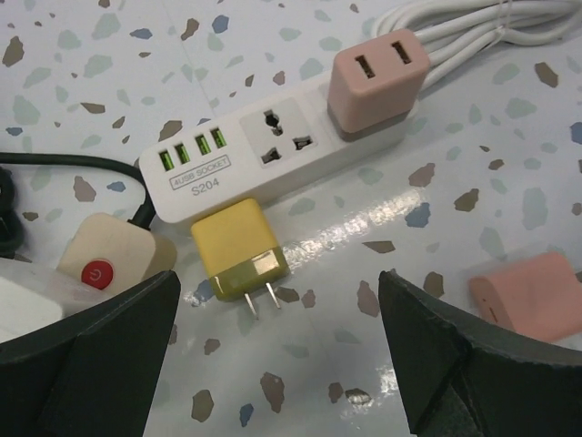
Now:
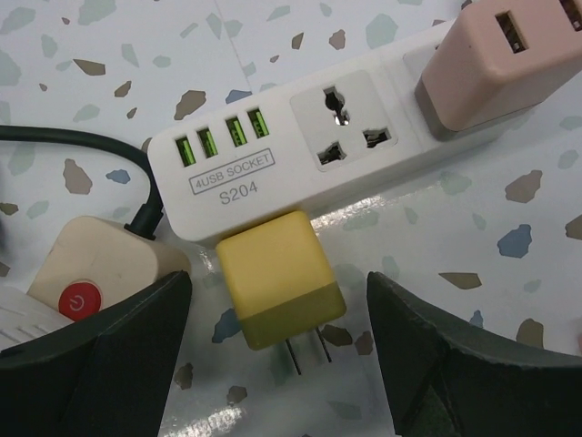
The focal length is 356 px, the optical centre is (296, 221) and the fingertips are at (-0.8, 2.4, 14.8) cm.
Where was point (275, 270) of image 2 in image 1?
[234, 240]
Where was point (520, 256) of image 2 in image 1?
[423, 226]
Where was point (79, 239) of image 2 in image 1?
[92, 228]
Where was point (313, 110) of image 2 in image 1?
[257, 127]
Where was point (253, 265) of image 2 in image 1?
[217, 237]
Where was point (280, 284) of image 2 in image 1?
[237, 250]
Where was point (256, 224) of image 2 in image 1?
[220, 209]
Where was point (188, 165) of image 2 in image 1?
[168, 170]
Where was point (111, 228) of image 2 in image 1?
[118, 222]
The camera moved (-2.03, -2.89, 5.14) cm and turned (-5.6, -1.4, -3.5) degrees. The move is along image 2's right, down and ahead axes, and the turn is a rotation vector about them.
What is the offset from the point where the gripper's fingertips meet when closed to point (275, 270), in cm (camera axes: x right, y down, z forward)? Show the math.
Match in image 1: (234, 240)
Lens distortion: small
Corrected for the turn = (234, 240) rotated by (5.6, 1.4, 3.5) degrees = (243, 202)
Parallax in y = 202 − 270 = -68 px
Pixels from centre = 202 − 221 = -19 px
Depth = (focal length × move down − pixels from centre × move ahead) / parallax = (356 × (-2.89) − (-19) × 5.14) / (-68) = (-1028.84 − (-97.66)) / (-68) = -931.18 / (-68) = 13.7 cm
Right of the camera = (x − centre x) × depth / focal length = (275 − 296) × 13.7 / 356 = -0.8 cm
Down from the camera = (y − centre y) × depth / focal length = (270 − 221) × 13.7 / 356 = 1.9 cm
From the fingertips = (right, down, depth) − fingertips = (-0.8, 1.9, 13.7) − (-0.8, 2.4, 14.8) = (0.0, -0.5, -1.1) cm
If I closed now, would that point be between the fingertips? maybe
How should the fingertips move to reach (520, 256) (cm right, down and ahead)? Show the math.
Match in image 1: (423, 226)
Lens distortion: small
Corrected for the turn = (423, 226) rotated by (5.6, 1.4, 3.5) degrees = (434, 199)
Parallax in x = 434 − 520 = -86 px
Pixels from centre = 434 − 296 = 138 px
Depth = (focal length × move right − pixels from centre × move ahead) / parallax = (356 × (-2.03) − 138 × 5.14) / (-86) = (-722.68 − 709.32) / (-86) = -1432 / (-86) = 16.7 cm
Right of the camera ≈ 10.7 cm
Down from the camera ≈ 1.6 cm
From the fingertips = (right, down, depth) − fingertips = (10.7, 1.6, 16.7) − (-0.8, 2.4, 14.8) = (11.5, -0.8, 1.9) cm
If I closed now, would that point be between the fingertips? no
